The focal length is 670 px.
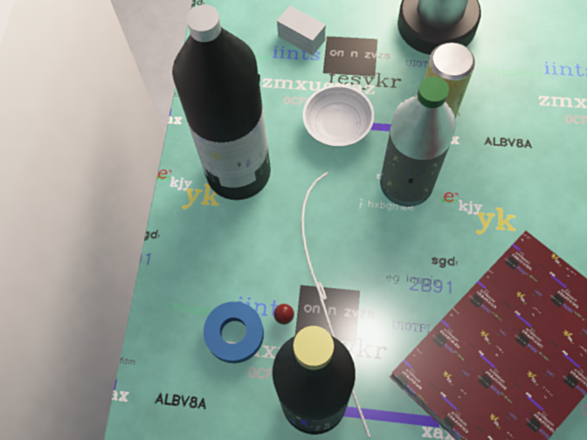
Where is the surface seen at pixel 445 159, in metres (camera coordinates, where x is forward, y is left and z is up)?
(0.901, -0.202, 0.080)

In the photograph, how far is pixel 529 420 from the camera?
2.438 ft

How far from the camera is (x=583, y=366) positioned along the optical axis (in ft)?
2.507

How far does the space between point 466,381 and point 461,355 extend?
0.029 metres

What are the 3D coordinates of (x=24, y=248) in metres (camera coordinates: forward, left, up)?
(0.894, 0.364, -0.038)

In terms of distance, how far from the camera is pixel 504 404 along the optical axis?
2.461 ft

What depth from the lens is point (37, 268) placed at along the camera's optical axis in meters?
0.942

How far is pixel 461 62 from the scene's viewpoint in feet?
2.622

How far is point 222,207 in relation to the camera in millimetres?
883

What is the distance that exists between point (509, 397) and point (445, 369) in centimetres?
7.3

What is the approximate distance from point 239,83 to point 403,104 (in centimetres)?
18.9

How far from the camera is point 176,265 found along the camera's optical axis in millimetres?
854

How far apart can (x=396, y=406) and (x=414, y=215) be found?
0.242 m

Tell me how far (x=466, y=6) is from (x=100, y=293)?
77.8 cm

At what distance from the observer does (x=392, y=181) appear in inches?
32.71

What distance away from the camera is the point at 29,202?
2.946ft

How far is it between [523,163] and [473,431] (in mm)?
357

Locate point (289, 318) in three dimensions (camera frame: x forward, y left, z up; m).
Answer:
(0.803, 0.005, -0.117)
